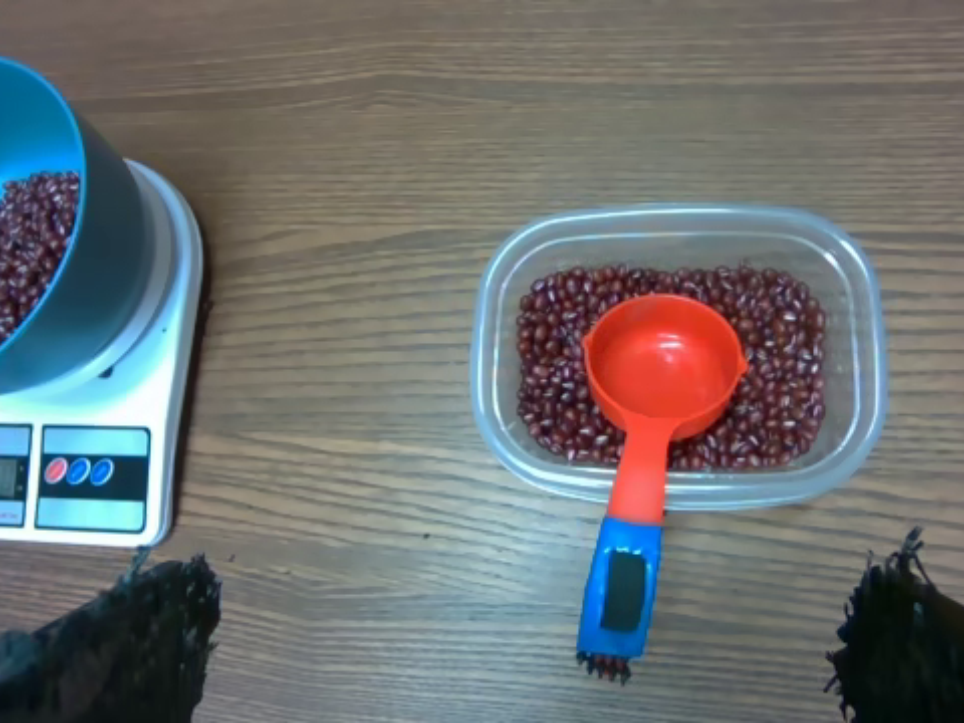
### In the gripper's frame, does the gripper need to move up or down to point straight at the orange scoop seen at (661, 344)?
Down

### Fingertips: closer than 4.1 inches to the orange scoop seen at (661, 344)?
No

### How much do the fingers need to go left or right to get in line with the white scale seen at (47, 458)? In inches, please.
Left: 10.7 inches

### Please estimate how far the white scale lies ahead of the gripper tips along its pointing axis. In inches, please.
8.9 inches

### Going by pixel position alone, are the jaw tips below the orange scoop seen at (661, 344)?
Yes

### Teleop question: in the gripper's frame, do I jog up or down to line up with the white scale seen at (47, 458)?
Down

